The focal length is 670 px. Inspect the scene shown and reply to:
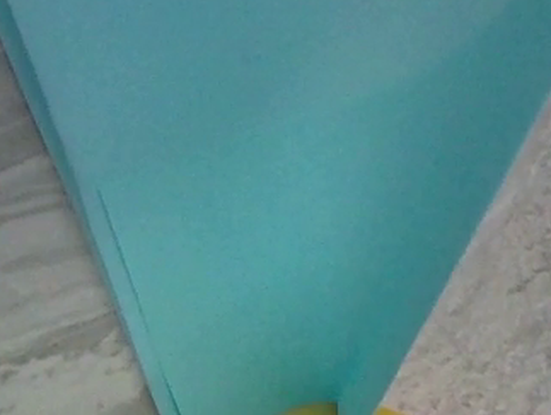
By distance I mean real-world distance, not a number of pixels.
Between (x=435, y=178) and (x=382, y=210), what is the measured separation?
12 mm

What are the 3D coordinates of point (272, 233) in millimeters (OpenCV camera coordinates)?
(0, 4, 94)

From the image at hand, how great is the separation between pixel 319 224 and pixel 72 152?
0.035m

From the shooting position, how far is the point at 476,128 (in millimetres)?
112

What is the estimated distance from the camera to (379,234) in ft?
0.334

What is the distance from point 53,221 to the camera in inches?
3.27

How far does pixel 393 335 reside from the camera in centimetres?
10.2

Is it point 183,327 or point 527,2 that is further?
point 527,2

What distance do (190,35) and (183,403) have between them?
0.049 metres

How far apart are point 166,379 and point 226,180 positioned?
0.027 metres

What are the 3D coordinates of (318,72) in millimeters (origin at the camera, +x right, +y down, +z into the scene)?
(6, -20, 99)

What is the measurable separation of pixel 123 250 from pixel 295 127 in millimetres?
30

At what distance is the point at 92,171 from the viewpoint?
85mm

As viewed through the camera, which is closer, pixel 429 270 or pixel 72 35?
pixel 72 35

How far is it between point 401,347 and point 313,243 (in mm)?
22

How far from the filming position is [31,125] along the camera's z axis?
0.271 feet

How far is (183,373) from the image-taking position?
0.088 metres

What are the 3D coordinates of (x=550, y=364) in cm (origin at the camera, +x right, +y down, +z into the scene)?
(4.9, 2.8, 11.6)

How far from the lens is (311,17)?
99 millimetres

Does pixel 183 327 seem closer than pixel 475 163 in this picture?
Yes

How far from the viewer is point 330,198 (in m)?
0.099
